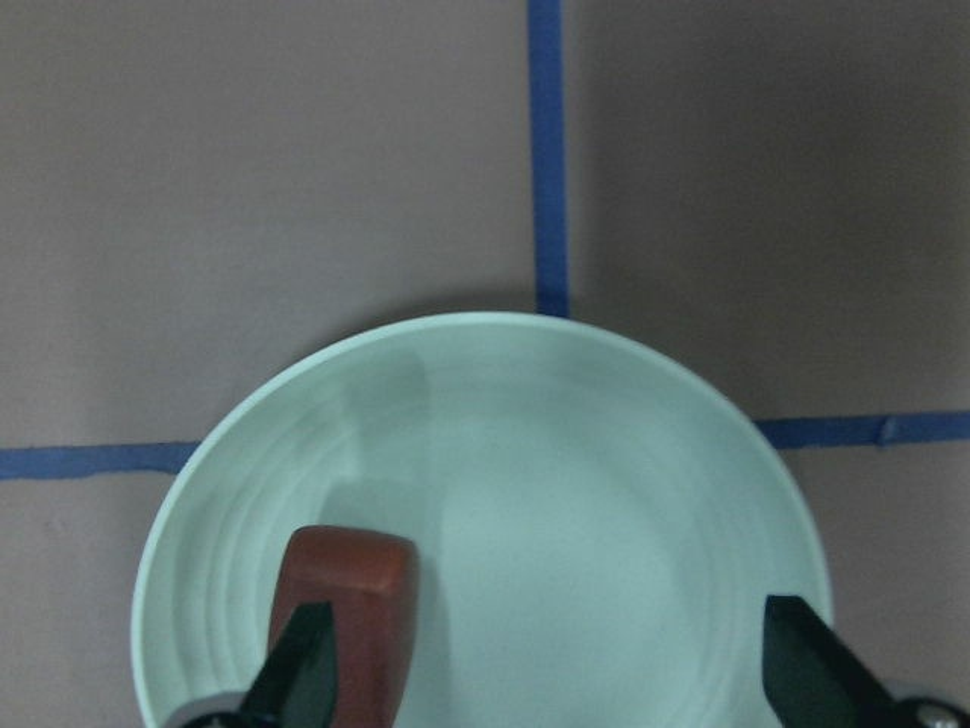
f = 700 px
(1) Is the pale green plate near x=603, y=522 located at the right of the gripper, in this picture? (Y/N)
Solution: Y.
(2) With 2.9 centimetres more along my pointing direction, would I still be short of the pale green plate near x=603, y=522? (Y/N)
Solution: Y.
